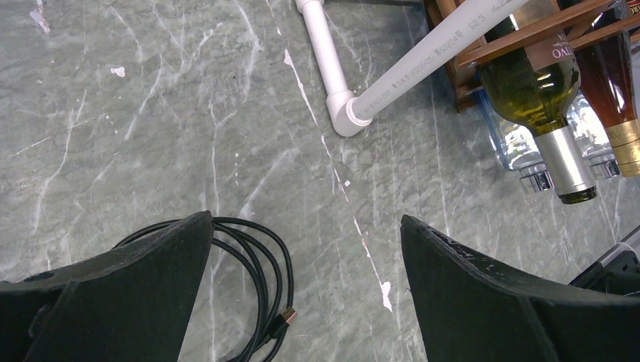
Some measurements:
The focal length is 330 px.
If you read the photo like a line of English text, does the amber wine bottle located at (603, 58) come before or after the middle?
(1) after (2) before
(1) after
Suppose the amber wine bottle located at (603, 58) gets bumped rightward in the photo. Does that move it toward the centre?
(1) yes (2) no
(2) no
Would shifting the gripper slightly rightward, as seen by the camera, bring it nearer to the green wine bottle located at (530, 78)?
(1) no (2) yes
(2) yes
